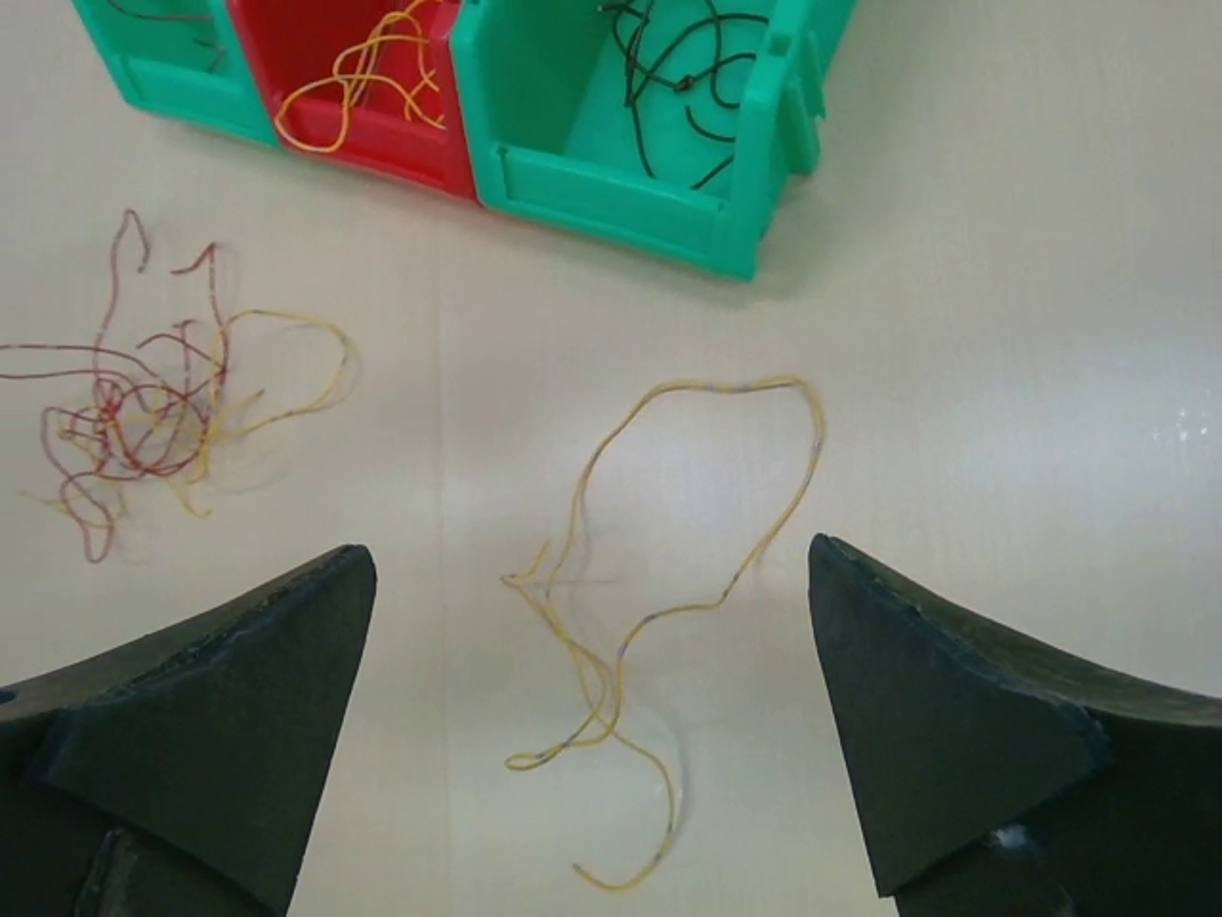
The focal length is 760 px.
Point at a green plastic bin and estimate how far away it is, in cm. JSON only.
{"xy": [541, 67], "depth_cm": 29.5}
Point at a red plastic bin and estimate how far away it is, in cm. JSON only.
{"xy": [294, 39], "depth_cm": 32.9}
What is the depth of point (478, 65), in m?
0.266
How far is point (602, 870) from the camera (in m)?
0.293
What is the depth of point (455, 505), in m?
0.335
